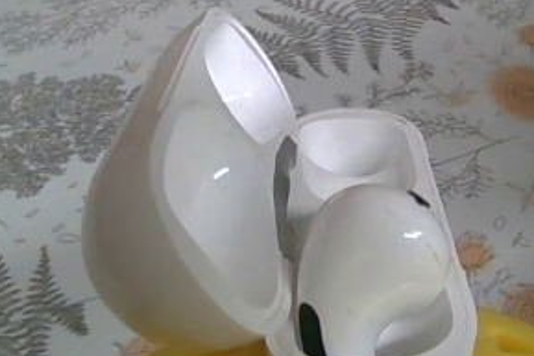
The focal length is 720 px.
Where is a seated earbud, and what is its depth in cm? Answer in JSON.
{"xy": [374, 264], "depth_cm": 6.8}
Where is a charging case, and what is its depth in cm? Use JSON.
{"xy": [193, 251], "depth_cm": 6.0}
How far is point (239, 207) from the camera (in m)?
0.07
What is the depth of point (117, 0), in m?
0.45
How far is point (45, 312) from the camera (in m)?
0.28
